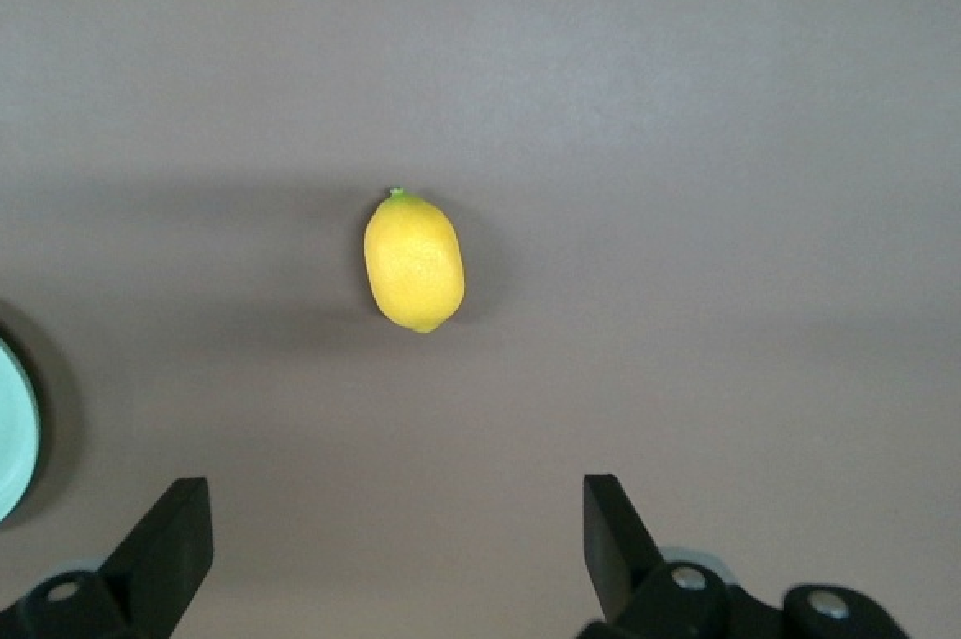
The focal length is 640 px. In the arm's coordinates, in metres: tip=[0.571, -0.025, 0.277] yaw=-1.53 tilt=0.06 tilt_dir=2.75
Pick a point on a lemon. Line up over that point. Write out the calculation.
Lemon: pixel (414, 262)
Spot straight below the gripper: (428, 288)
Gap right in the picture ≈ -0.008 m
Gap up in the picture ≈ 0.015 m
Picture right, in the arm's axes = (cos(yaw), sin(yaw)) = (cos(-1.53), sin(-1.53)) = (0.041, -0.999)
Picture up, in the arm's axes = (-sin(yaw), cos(yaw)) = (0.999, 0.041)
Move = gap right × picture right + gap up × picture up = -0.008 × (0.041, -0.999) + 0.015 × (0.999, 0.041) = (0.015, 0.009) m
Goal = tip + move = (0.571, -0.025) + (0.015, 0.009) = (0.586, -0.016) m
Length of the move = √(0.015² + 0.009²) = 0.017 m
Lined up to begin with (within 0.02 m)? 0.017 < 0.02, so yes
